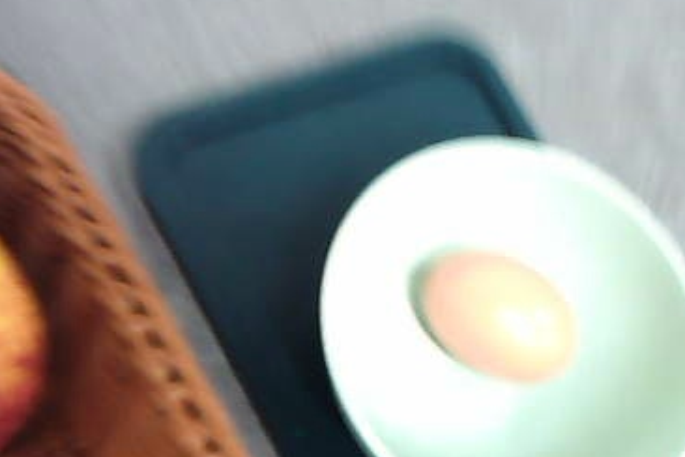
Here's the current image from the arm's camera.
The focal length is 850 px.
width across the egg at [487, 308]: 4.2 centimetres
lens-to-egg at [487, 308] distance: 30.7 centimetres
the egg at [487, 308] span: 6.3 centimetres
